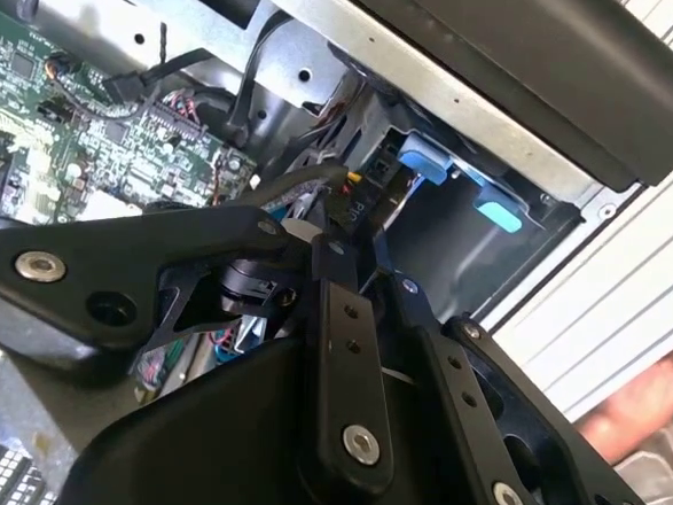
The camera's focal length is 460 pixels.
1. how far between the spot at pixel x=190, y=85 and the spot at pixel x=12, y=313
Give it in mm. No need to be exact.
233
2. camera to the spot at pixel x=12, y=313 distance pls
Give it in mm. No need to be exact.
60
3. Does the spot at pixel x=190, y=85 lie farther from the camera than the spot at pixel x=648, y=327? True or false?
False.
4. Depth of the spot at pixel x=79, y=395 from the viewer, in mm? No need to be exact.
63
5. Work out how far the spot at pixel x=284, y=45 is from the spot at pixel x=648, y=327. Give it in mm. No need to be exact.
381
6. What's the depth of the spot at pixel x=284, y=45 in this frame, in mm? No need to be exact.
180
